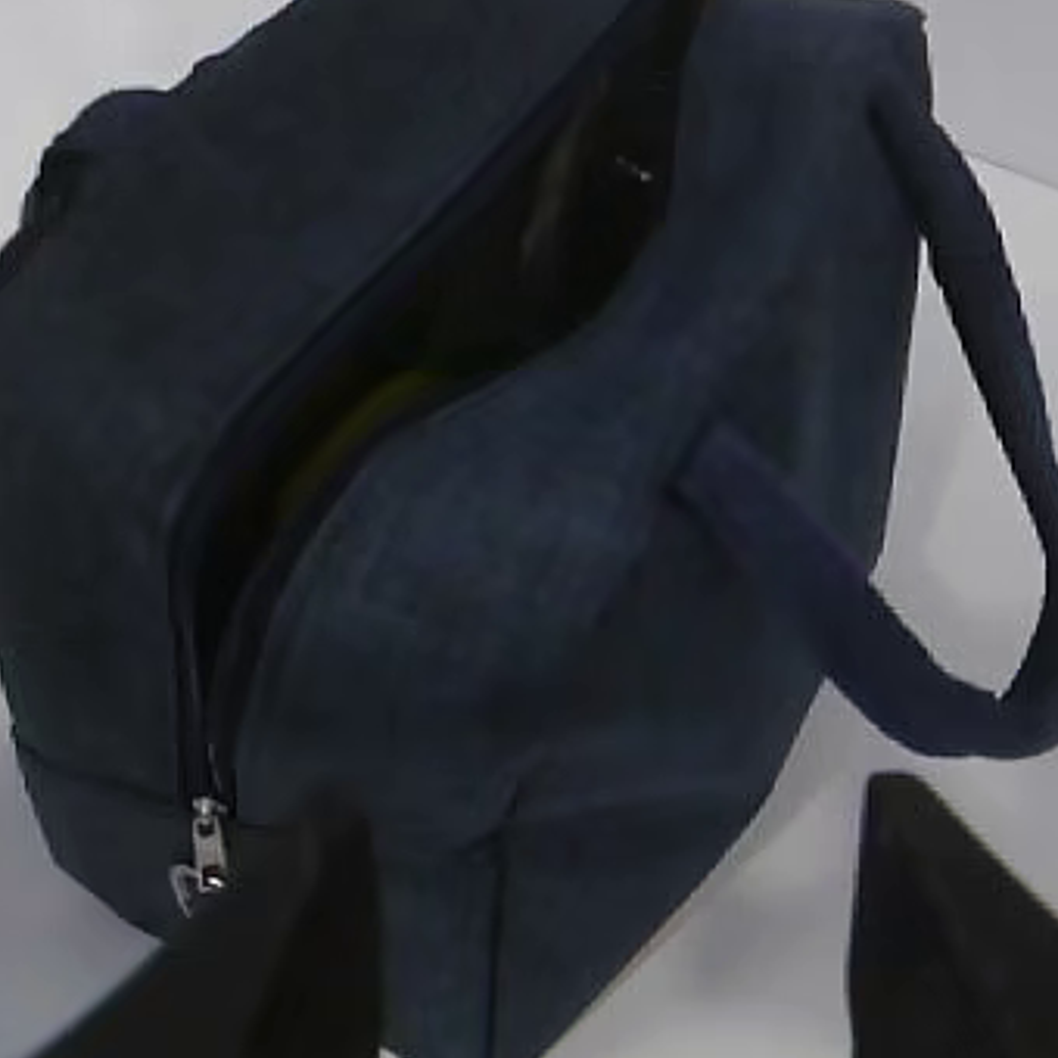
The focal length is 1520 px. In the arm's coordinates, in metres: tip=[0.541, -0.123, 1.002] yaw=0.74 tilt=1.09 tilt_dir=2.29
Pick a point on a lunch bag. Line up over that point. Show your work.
Lunch bag: at (558, 555)
Where the gripper would land: below the image
Error right in the image ≈ -0.003 m
Error up in the image ≈ 0.087 m
Image right, in the arm's axes = (cos(yaw), sin(yaw)) = (cos(0.74), sin(0.74)) = (0.738, 0.674)
Image up, in the arm's axes = (-sin(yaw), cos(yaw)) = (-0.674, 0.738)
Move = error right × image right + error up × image up = -0.003 × (0.738, 0.674) + 0.087 × (-0.674, 0.738) = (-0.061, 0.062) m
Target = tip + move = (0.541, -0.123) + (-0.061, 0.062) = (0.480, -0.061) m
Length of the move = √((-0.061)² + 0.062²) = 0.087 m
Lined up to begin with (within 0.02 m)? 0.087 ≥ 0.02, so no
